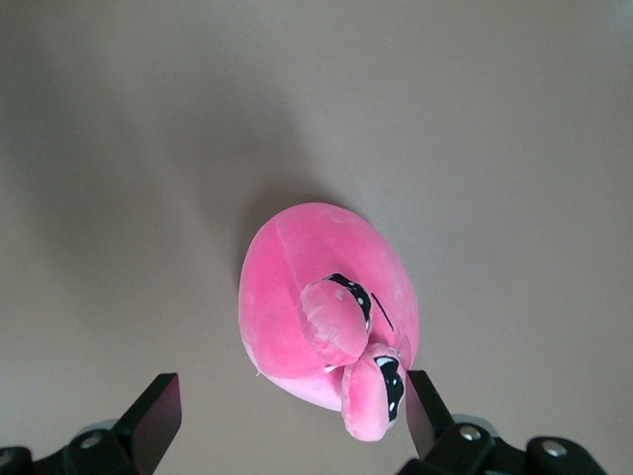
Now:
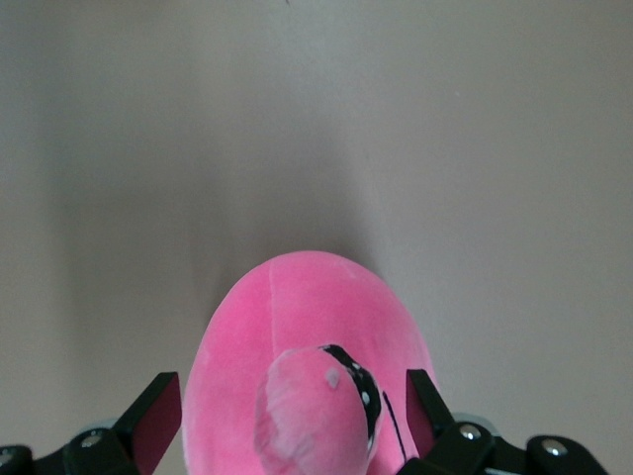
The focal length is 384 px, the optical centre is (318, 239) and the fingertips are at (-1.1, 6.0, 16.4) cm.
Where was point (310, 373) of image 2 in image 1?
[327, 295]
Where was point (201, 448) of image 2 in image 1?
[266, 352]
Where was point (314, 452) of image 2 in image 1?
[339, 334]
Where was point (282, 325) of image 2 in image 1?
[298, 267]
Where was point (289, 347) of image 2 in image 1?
[308, 281]
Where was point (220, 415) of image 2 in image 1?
[272, 330]
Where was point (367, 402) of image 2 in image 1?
[361, 303]
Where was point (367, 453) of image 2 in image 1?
[367, 329]
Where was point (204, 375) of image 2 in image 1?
[253, 310]
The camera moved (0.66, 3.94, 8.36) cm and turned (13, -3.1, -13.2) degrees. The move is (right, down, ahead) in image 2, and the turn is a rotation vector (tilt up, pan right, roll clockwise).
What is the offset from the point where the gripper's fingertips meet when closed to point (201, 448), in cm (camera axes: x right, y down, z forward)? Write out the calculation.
In image 1: (266, 352)
Lens distortion: small
With the camera's turn undone = (266, 352) rotated by (-13, 3.1, 13.2) degrees = (246, 439)
Shift in x = 246 - 201 = 45 px
Pixels from centre = 246 - 318 = -72 px
Depth = (focal length · move right - pixels from centre · move ahead) / shift = (384 · 0.66 - (-72) · 8.36) / 45 = (253.44 - (-601.92)) / 45 = 855.36 / 45 = 19.0 cm
Right of the camera ≈ -5.9 cm
Down from the camera ≈ 10.5 cm
From the fingertips = (right, down, depth) - fingertips = (-5.9, 10.5, 19.0) - (-1.1, 6.0, 16.4) = (-4.8, 4.5, 2.6) cm
Between the fingers? no
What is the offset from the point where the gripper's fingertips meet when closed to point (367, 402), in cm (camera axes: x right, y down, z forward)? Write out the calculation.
In image 1: (361, 303)
Lens distortion: small
With the camera's turn undone = (361, 303) rotated by (-13, 3.1, 13.2) degrees = (358, 409)
Shift in x = 358 - 367 = -9 px, too small to triangulate
Depth by eye ≈ 18.9 cm
Right of the camera = (x - centre x) · depth / focal length = (367 - 318) · 18.9 / 384 = 2.4 cm
Down from the camera = (y - centre y) · depth / focal length = (402 - 239) · 18.9 / 384 = 8.0 cm
From the fingertips = (right, down, depth) - fingertips = (2.4, 8.0, 18.9) - (-1.1, 6.0, 16.4) = (3.5, 2.0, 2.5) cm
Between the fingers? no
